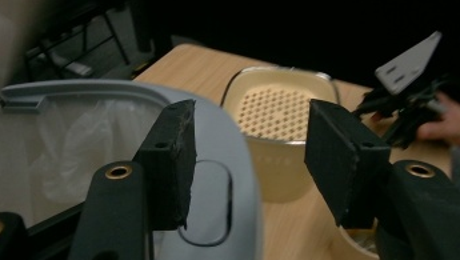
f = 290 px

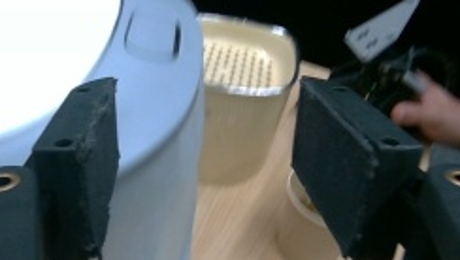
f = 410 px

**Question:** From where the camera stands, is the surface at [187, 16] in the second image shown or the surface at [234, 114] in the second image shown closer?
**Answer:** the surface at [187, 16] in the second image shown

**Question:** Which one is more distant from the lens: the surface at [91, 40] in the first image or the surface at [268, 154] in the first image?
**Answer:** the surface at [91, 40] in the first image

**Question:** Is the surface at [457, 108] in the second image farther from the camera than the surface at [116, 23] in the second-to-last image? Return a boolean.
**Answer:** false

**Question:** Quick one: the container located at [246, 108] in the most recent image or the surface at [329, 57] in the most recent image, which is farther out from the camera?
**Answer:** the surface at [329, 57] in the most recent image

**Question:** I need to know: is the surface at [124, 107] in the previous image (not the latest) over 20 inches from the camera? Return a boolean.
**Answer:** false

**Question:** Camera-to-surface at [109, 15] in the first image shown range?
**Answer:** 96.7 inches

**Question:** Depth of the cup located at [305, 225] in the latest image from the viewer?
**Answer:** 13.3 inches

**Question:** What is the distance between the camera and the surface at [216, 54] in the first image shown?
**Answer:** 27.4 inches

